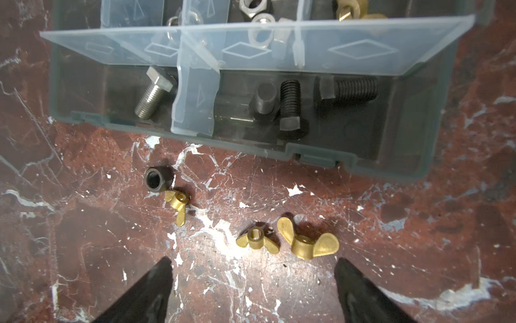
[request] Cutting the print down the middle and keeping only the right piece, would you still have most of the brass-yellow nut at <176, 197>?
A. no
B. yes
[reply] A
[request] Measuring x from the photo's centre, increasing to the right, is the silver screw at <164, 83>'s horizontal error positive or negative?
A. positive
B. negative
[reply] B
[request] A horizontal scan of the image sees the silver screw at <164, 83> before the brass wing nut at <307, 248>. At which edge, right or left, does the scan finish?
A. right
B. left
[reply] A
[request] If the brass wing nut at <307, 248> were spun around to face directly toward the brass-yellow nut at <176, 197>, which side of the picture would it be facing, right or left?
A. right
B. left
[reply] B
